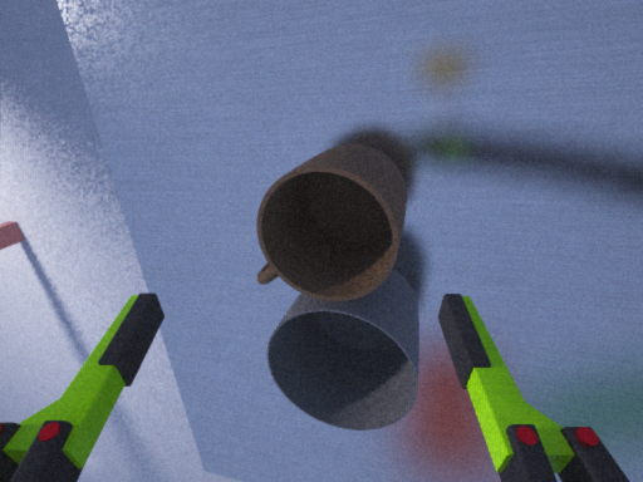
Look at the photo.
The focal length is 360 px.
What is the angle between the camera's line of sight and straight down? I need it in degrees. 30
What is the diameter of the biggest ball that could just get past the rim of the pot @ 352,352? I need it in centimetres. 11.3
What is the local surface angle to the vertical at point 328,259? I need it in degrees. 1
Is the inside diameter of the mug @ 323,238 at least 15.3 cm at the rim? No
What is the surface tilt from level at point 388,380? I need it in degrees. 87
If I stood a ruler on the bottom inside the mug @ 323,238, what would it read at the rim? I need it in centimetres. 8.6
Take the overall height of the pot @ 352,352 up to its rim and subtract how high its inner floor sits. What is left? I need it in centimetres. 8.9
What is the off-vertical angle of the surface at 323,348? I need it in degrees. 4
